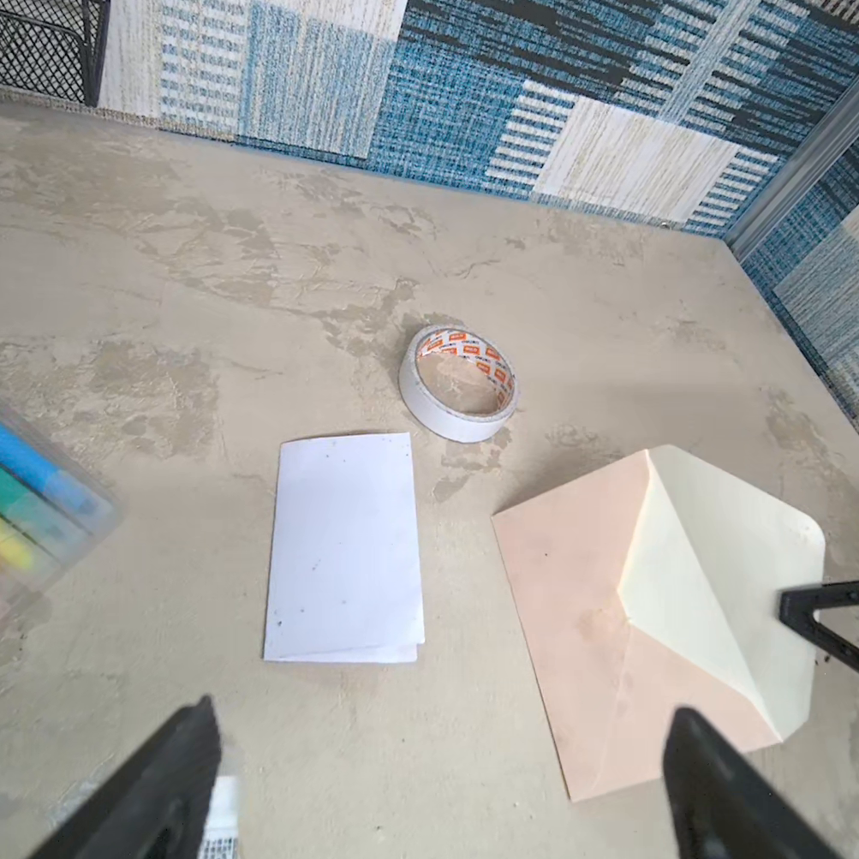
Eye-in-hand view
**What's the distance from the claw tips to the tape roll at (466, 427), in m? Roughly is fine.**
0.32 metres

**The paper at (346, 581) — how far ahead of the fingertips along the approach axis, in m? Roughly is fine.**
0.19 metres

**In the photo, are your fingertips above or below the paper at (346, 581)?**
below

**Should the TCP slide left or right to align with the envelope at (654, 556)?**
right

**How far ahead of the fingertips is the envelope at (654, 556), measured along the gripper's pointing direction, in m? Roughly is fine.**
0.19 metres

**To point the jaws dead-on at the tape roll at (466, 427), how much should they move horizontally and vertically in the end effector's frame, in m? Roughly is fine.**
right by 0.03 metres and down by 0.11 metres

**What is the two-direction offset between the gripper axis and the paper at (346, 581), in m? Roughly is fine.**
left by 0.05 metres and down by 0.13 metres

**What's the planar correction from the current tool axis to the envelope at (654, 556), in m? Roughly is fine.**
right by 0.12 metres and down by 0.12 metres

